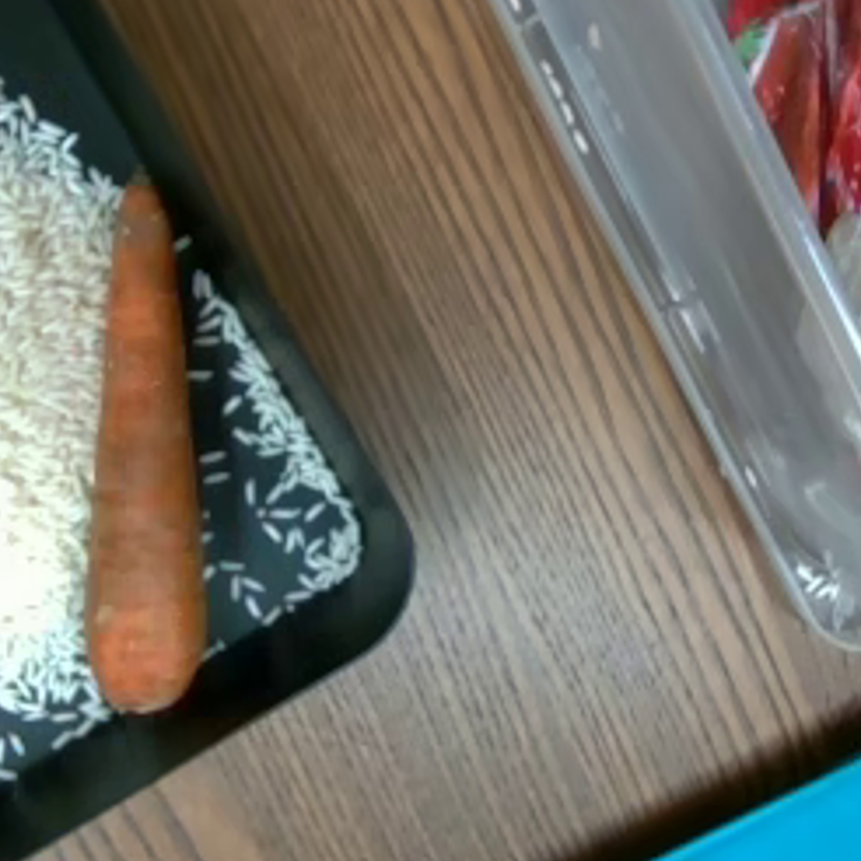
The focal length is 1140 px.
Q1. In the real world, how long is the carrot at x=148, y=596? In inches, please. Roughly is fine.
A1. 5

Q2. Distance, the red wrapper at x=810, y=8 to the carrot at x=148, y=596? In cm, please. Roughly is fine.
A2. 22

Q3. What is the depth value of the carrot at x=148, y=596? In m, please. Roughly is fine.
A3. 0.26

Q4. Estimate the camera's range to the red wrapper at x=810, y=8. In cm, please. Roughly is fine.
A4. 29

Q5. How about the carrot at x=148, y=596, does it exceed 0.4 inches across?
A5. yes

